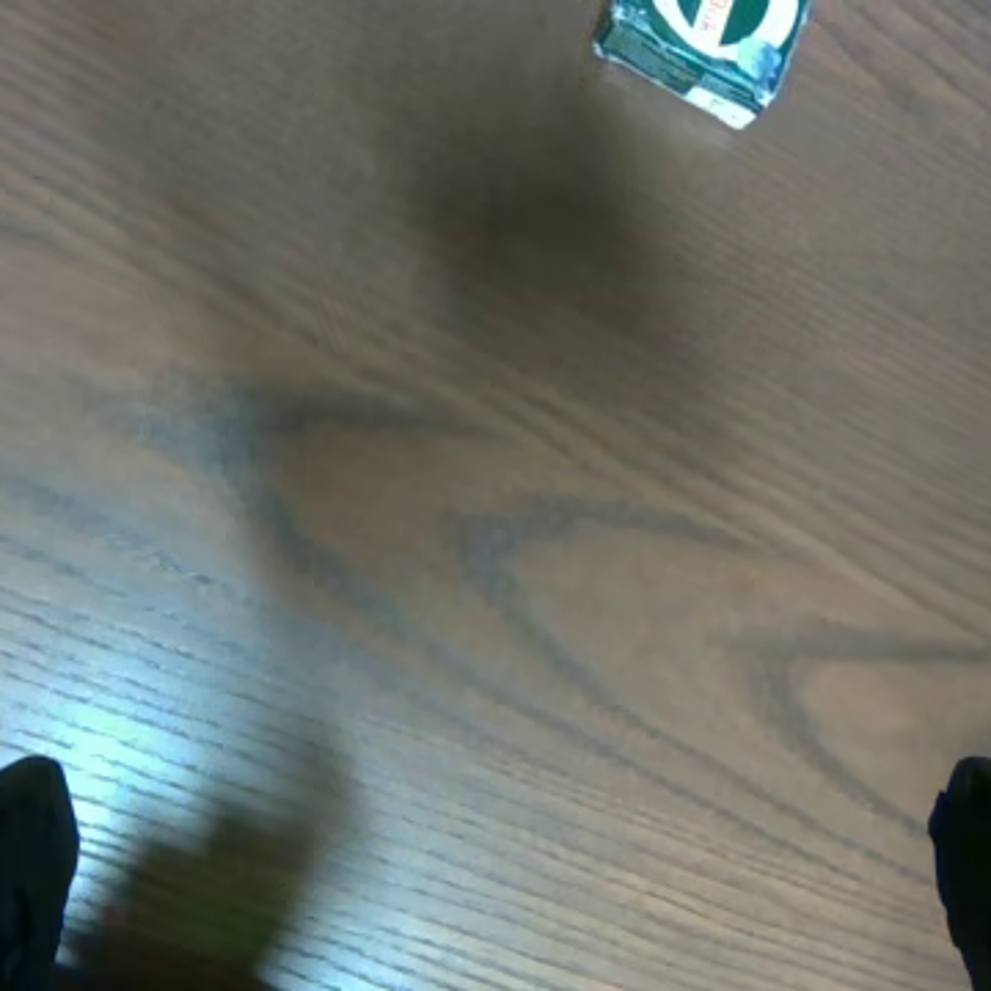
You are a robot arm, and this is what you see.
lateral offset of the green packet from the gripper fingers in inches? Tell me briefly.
Roughly 2.7 inches to the right for the green packet.

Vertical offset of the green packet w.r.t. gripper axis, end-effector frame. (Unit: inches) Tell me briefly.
3.0 inches up in the wrist view.

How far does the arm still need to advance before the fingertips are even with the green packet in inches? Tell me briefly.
About 10.1 inches along the axis.

